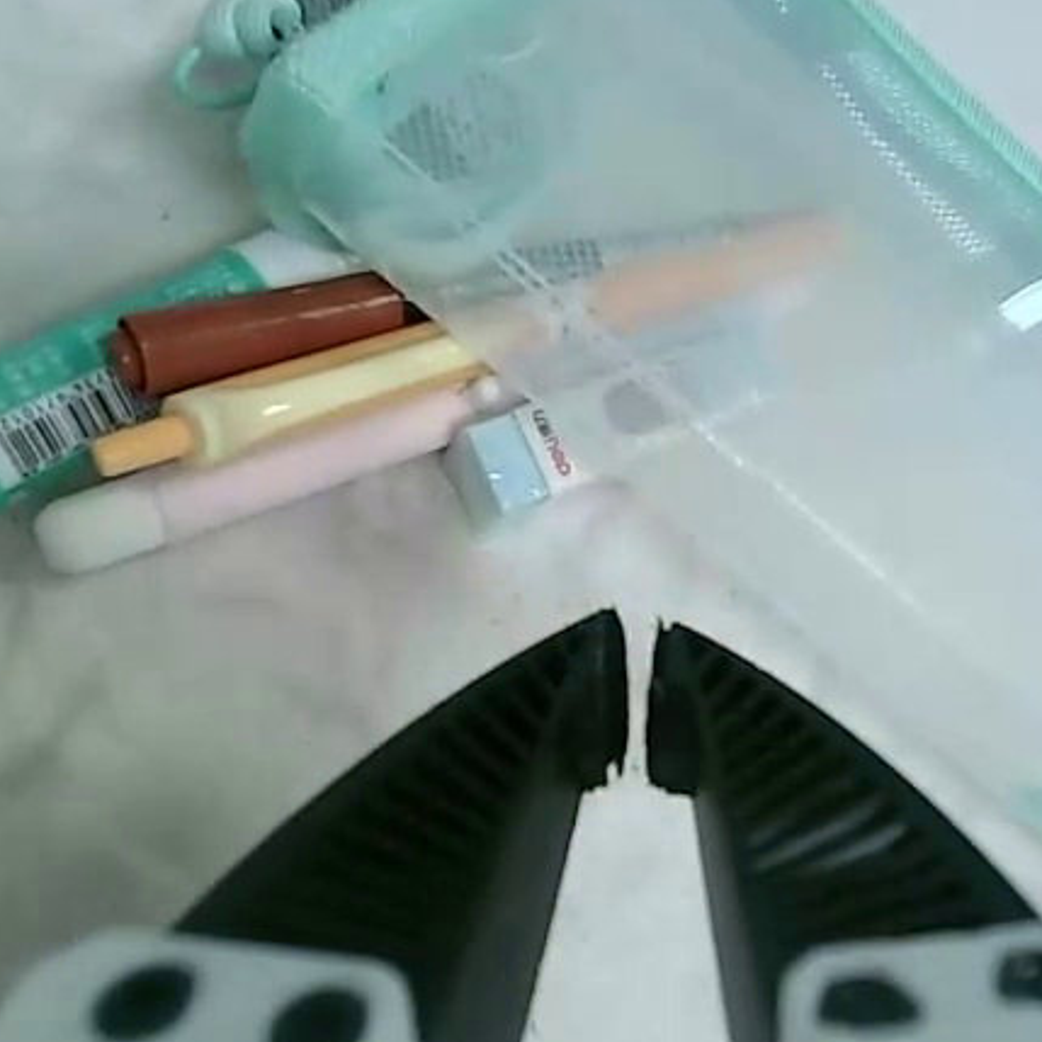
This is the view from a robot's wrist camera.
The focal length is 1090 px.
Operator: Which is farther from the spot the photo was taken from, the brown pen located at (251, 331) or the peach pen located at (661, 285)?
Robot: The peach pen
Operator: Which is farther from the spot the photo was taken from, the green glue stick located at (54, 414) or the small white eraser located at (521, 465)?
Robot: The small white eraser
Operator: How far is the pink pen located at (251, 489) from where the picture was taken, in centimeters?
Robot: 15.6 cm
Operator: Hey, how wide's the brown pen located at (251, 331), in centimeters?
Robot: 1.1 cm
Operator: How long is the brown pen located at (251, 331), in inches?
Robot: 1.6 in
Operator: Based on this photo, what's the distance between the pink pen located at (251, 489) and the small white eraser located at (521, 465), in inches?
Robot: 1.6 in
